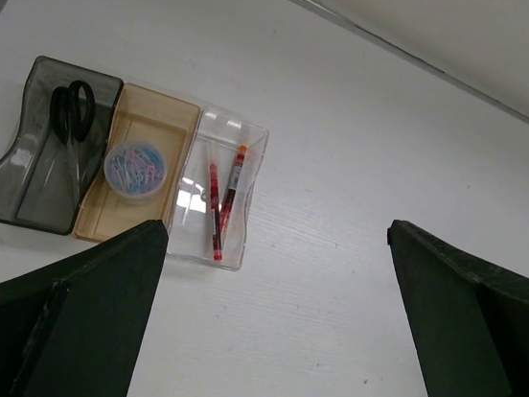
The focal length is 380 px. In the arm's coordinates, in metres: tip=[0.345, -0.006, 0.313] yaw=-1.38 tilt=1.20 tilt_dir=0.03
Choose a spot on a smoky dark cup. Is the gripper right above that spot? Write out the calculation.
Smoky dark cup: pixel (21, 176)
Spot straight below the gripper: (186, 270)
Error right in the picture ≈ -0.169 m
Error up in the picture ≈ 0.087 m
Picture right, in the arm's axes = (cos(yaw), sin(yaw)) = (cos(-1.38), sin(-1.38)) = (0.190, -0.982)
Picture up, in the arm's axes = (-sin(yaw), cos(yaw)) = (0.982, 0.190)
Move = error right × picture right + error up × picture up = -0.169 × (0.190, -0.982) + 0.087 × (0.982, 0.190) = (0.053, 0.182) m
Goal = tip + move = (0.345, -0.006) + (0.053, 0.182) = (0.398, 0.176) m
Length of the move = √(0.053² + 0.182²) = 0.190 m
Lined up (within 0.02 m)? 0.190 ≥ 0.02, so no
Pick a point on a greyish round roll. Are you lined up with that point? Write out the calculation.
Greyish round roll: pixel (136, 167)
Spot straight below the gripper: (186, 270)
Error right in the picture ≈ -0.063 m
Error up in the picture ≈ 0.098 m
Picture right, in the arm's axes = (cos(yaw), sin(yaw)) = (cos(-1.38), sin(-1.38)) = (0.190, -0.982)
Picture up, in the arm's axes = (-sin(yaw), cos(yaw)) = (0.982, 0.190)
Move = error right × picture right + error up × picture up = -0.063 × (0.190, -0.982) + 0.098 × (0.982, 0.190) = (0.084, 0.080) m
Goal = tip + move = (0.345, -0.006) + (0.084, 0.080) = (0.429, 0.074) m
Length of the move = √(0.084² + 0.080²) = 0.116 m
Lined up (within 0.02 m)? 0.116 ≥ 0.02, so no
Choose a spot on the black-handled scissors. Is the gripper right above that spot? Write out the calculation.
Black-handled scissors: pixel (69, 109)
Spot straight below the gripper: (186, 270)
Error right in the picture ≈ -0.133 m
Error up in the picture ≈ 0.155 m
Picture right, in the arm's axes = (cos(yaw), sin(yaw)) = (cos(-1.38), sin(-1.38)) = (0.190, -0.982)
Picture up, in the arm's axes = (-sin(yaw), cos(yaw)) = (0.982, 0.190)
Move = error right × picture right + error up × picture up = -0.133 × (0.190, -0.982) + 0.155 × (0.982, 0.190) = (0.127, 0.160) m
Goal = tip + move = (0.345, -0.006) + (0.127, 0.160) = (0.472, 0.154) m
Length of the move = √(0.127² + 0.160²) = 0.204 m
Lined up (within 0.02 m)? 0.204 ≥ 0.02, so no
